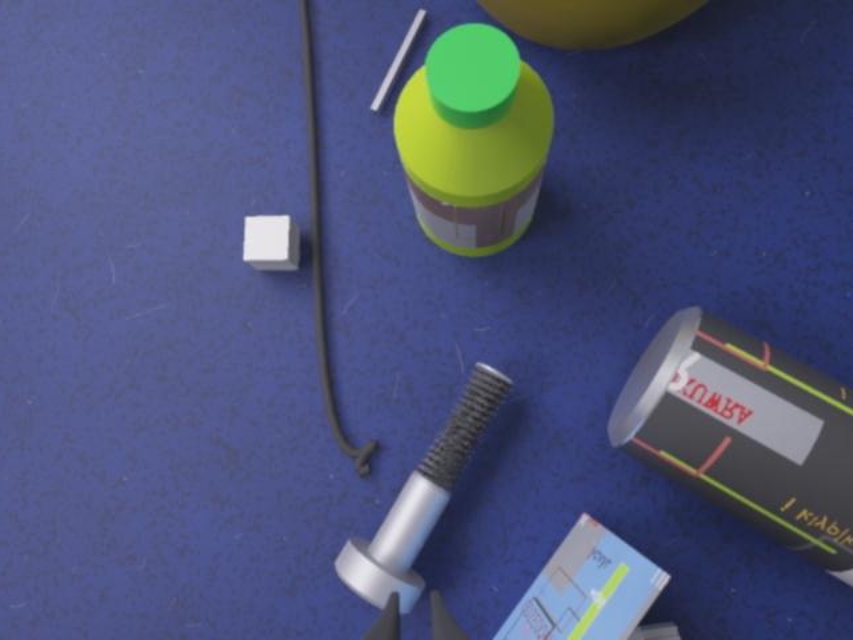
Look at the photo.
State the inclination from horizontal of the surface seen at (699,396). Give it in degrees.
9
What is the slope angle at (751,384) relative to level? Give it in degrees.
15
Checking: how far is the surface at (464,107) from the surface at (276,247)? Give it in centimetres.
13.6
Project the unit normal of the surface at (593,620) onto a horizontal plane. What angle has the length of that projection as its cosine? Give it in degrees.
12
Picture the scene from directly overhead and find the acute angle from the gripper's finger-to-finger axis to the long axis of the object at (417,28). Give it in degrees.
63
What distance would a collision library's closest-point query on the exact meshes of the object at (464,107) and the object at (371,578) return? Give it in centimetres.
5.3
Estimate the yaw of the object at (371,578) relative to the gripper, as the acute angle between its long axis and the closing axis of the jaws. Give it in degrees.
58
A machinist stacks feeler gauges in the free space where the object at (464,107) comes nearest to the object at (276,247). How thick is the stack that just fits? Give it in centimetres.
5.9
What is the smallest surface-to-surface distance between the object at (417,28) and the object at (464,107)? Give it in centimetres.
3.6
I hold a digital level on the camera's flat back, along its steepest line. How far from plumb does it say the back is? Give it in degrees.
79
